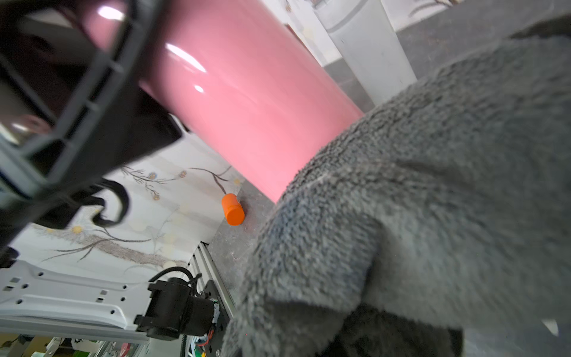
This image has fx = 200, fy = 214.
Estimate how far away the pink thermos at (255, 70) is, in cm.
8.0
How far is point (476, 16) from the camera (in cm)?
35.2
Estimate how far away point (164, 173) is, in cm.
65.4
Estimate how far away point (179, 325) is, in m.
0.35
